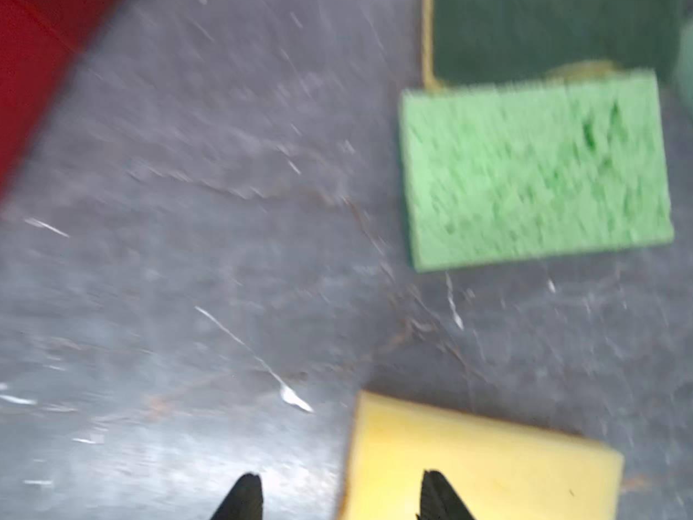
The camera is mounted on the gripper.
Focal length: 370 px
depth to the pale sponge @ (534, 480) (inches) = 6
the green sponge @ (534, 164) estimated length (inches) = 5
